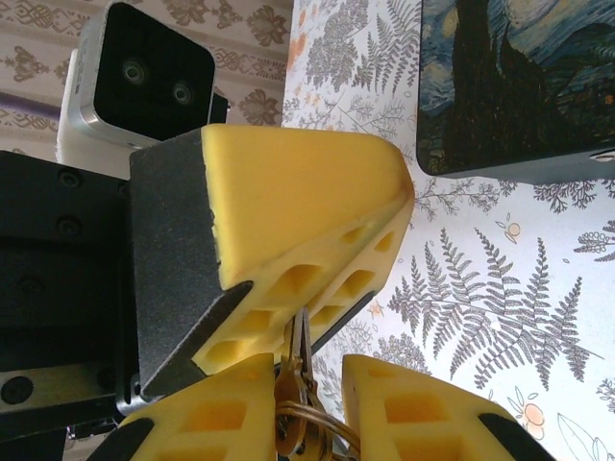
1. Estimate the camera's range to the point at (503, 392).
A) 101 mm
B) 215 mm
B
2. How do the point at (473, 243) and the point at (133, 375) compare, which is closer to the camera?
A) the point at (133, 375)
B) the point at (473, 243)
A
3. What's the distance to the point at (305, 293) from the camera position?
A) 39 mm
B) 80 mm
B
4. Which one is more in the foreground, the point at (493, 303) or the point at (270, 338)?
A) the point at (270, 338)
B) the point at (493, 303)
A
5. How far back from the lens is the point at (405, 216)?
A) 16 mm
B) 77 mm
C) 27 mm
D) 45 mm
B
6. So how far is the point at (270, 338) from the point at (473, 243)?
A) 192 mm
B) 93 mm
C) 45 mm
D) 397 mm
A
